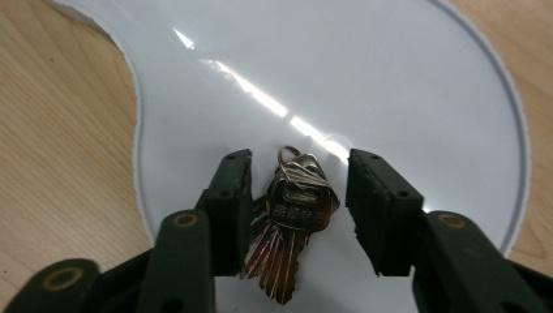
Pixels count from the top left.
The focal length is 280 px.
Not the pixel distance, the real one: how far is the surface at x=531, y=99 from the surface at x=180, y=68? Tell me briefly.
Roughly 16.6 centimetres.
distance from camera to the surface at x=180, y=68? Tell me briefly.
The surface at x=180, y=68 sits about 12.6 centimetres away.
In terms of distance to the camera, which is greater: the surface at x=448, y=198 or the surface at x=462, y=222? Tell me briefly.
Probably the surface at x=448, y=198.
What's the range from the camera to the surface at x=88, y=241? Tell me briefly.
It's roughly 13.2 centimetres from the lens.
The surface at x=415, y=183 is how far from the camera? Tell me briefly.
Close to 12.5 centimetres.
